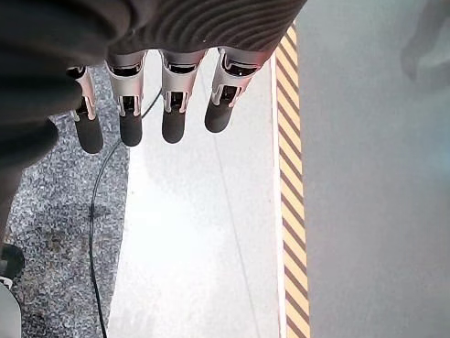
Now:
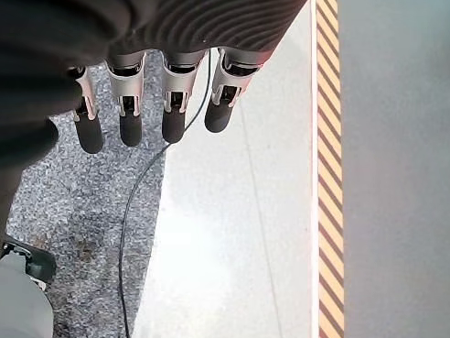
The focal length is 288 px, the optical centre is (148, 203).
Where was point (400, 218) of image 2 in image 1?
[355, 183]
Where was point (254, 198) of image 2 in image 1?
[220, 174]
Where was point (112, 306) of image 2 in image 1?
[86, 292]
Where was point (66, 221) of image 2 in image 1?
[30, 212]
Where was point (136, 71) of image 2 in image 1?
on the gripper
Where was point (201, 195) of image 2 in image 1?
[168, 175]
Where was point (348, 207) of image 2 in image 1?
[307, 177]
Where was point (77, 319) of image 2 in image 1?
[51, 308]
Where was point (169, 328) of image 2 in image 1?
[145, 307]
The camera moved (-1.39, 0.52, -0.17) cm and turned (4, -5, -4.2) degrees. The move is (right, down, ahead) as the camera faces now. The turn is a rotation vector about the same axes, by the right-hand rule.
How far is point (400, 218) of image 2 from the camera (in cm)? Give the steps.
Same point in image 1: (355, 183)
Lens distortion: small
Corrected for the turn = (355, 183) rotated by (-4, 5, 4.2) degrees = (396, 220)
Shift in x = 396 - 400 = -4 px, too small to triangulate
Estimated depth ≈ 85.6 cm
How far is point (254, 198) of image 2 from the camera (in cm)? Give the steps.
Same point in image 1: (220, 174)
Lens distortion: small
Corrected for the turn = (220, 174) rotated by (-4, 5, 4.2) degrees = (248, 200)
Shift in x = 248 - 254 = -6 px, too small to triangulate
Estimated depth ≈ 70.0 cm
